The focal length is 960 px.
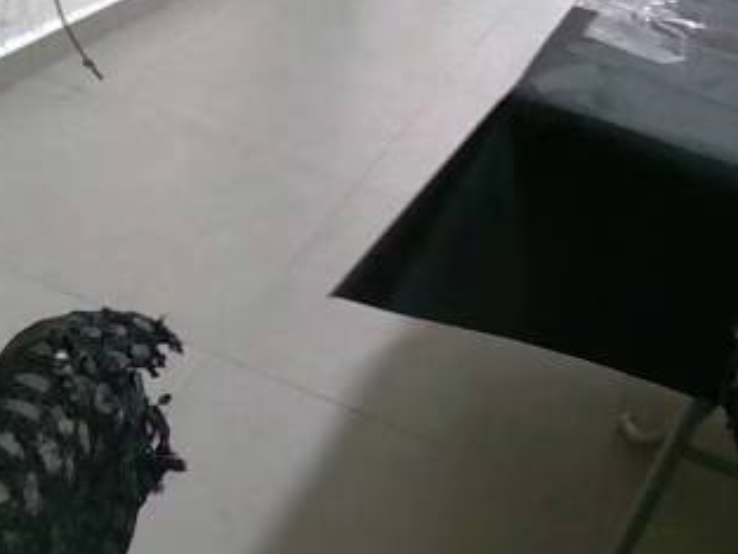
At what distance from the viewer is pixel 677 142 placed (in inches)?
16.89

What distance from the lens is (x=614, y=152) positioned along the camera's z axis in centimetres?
42.1

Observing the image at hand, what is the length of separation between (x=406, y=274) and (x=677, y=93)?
16.4 centimetres

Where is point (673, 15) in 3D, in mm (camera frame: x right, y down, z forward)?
(185, -158, 585)

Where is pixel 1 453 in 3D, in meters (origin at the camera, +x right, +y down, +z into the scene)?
(-0.027, 0.013, 0.070)

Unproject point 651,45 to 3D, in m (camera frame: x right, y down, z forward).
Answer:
(0.155, -0.126, 0.528)

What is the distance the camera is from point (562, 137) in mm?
426

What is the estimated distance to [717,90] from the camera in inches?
19.39

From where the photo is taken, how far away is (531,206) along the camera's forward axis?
436 mm

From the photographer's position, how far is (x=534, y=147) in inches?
16.90

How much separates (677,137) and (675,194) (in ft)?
0.105

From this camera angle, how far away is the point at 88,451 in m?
0.081

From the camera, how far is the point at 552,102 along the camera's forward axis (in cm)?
43.9

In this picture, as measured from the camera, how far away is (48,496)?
0.072 metres
